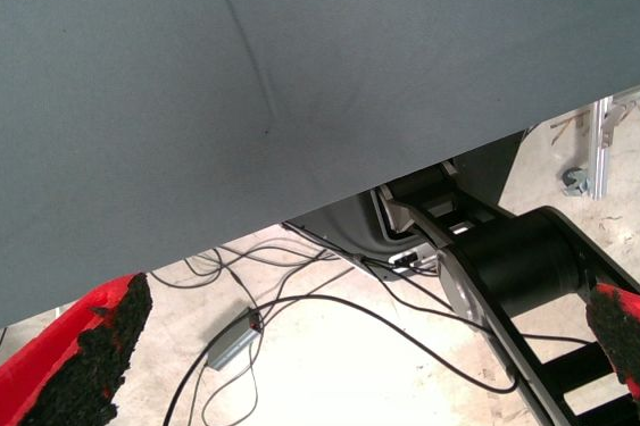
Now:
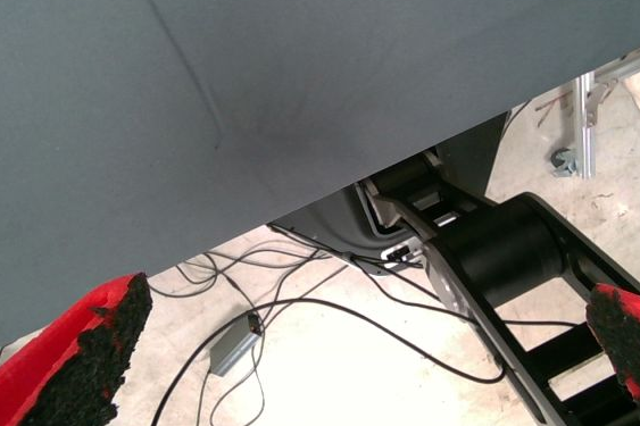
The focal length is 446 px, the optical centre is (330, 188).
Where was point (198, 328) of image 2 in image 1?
[198, 321]
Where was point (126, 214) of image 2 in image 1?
[171, 192]
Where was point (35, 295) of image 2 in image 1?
[73, 267]
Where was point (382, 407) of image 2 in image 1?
[374, 414]
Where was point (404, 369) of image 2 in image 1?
[399, 377]
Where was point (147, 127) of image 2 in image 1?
[201, 106]
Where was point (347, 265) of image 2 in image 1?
[353, 267]
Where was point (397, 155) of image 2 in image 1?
[440, 154]
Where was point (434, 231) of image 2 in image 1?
[450, 238]
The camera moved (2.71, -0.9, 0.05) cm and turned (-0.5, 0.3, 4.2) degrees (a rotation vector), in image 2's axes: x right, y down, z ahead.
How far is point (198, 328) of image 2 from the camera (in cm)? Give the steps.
Same point in image 1: (198, 321)
Lens distortion: small
With the camera's turn undone = (198, 321) rotated by (0.5, -0.3, -4.2) degrees = (206, 326)
Parallax in x = 206 - 198 = 8 px, too small to triangulate
Depth by eye: about 153.8 cm
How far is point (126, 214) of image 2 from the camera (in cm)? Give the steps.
Same point in image 1: (171, 192)
Lens distortion: small
With the camera's turn undone = (171, 192) rotated by (0.5, -0.3, -4.2) degrees = (169, 200)
Parallax in x = 169 - 126 = 43 px
Pixels from centre = 169 - 330 = -161 px
Depth = (focal length * move right - pixels from centre * move ahead) / parallax = (446 * 2.71 - (-161) * 0.05) / 43 = (1208.66 - (-8.05)) / 43 = 1216.71 / 43 = 28.3 cm
